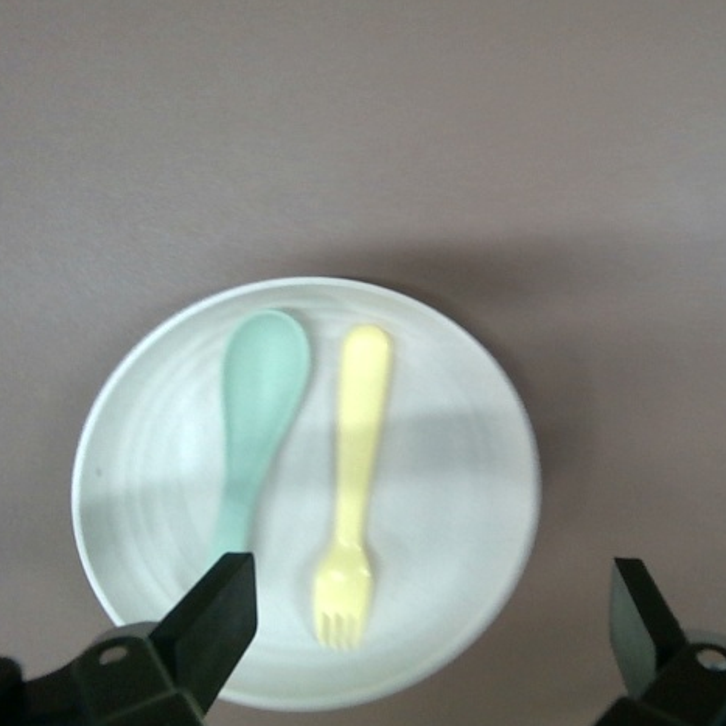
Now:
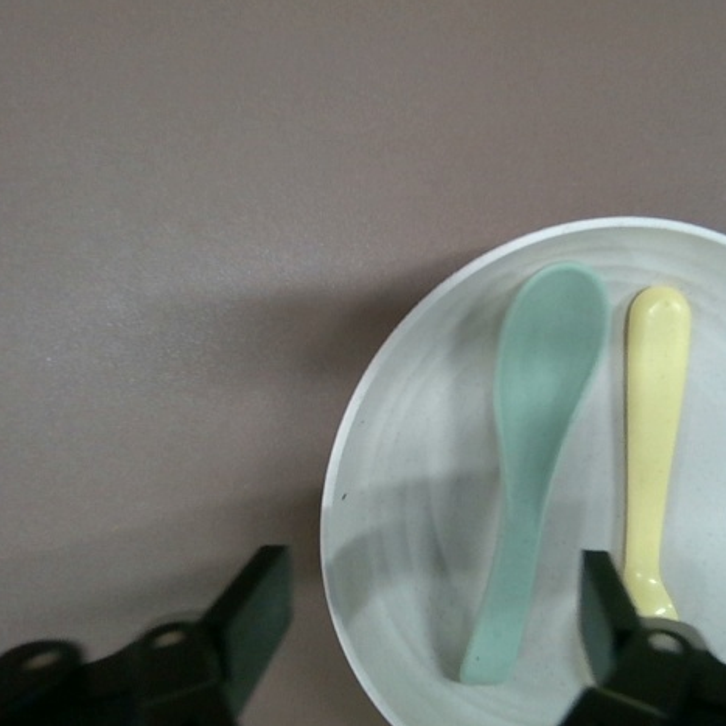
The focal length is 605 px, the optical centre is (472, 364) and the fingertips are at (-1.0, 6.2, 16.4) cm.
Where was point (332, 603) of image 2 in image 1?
[76, 545]
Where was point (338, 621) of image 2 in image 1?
[82, 558]
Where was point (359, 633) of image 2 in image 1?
[105, 568]
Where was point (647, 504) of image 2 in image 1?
[351, 488]
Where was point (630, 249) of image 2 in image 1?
[333, 297]
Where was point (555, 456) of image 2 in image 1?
[269, 451]
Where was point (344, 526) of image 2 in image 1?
[96, 491]
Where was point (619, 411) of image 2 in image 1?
[335, 416]
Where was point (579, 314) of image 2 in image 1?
[283, 350]
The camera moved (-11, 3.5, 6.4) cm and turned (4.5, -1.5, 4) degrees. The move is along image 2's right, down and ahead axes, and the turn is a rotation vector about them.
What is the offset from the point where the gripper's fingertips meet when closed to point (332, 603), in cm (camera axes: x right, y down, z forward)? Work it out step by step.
Same point in image 1: (76, 545)
Lens distortion: small
Without the rotation = (76, 545) rotated by (-4.5, 1.5, -4) degrees = (103, 622)
Parallax in x = 103 - 332 = -229 px
Pixels from centre = 103 - 472 = -369 px
Depth = (focal length * move right - pixels from centre * move ahead) / parallax = (605 * (-11) - (-369) * 6.4) / (-229) = (-6655 - (-2361.6)) / (-229) = -4293.4 / (-229) = 18.7 cm
Right of the camera = (x - centre x) * depth / focal length = (332 - 472) * 18.7 / 605 = -4.3 cm
Down from the camera = (y - centre y) * depth / focal length = (603 - 364) * 18.7 / 605 = 7.4 cm
Offset = (right, down, depth) - fingertips = (-4.3, 7.4, 18.7) - (-1.0, 6.2, 16.4) = (-3.3, 1.2, 2.3) cm
Between the fingers? no
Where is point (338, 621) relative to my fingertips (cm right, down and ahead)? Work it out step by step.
Same point in image 1: (82, 558)
Lens distortion: small
Without the rotation = (82, 558) rotated by (-4.5, 1.5, -4) degrees = (109, 635)
Parallax in x = 109 - 338 = -229 px
Pixels from centre = 109 - 472 = -363 px
Depth = (focal length * move right - pixels from centre * move ahead) / parallax = (605 * (-11) - (-363) * 6.4) / (-229) = (-6655 - (-2323.2)) / (-229) = -4331.8 / (-229) = 18.9 cm
Right of the camera = (x - centre x) * depth / focal length = (338 - 472) * 18.9 / 605 = -4.2 cm
Down from the camera = (y - centre y) * depth / focal length = (621 - 364) * 18.9 / 605 = 8.0 cm
Offset = (right, down, depth) - fingertips = (-4.2, 8.0, 18.9) - (-1.0, 6.2, 16.4) = (-3.2, 1.8, 2.5) cm
Between the fingers? no
